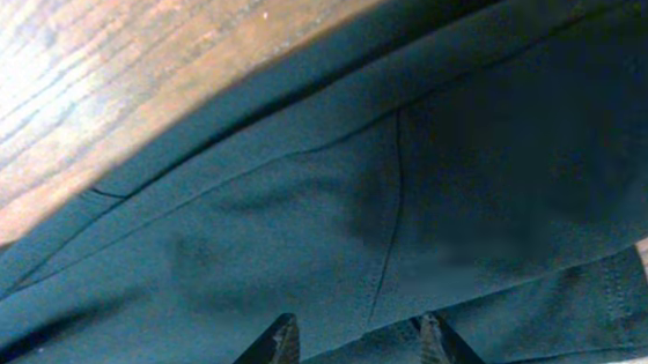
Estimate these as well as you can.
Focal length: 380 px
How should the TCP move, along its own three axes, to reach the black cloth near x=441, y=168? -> 2.6 cm to the right, then 3.2 cm up, then 4.2 cm forward.
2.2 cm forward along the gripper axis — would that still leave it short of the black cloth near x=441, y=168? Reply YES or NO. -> YES.
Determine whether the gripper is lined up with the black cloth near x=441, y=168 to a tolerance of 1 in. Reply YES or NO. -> NO.
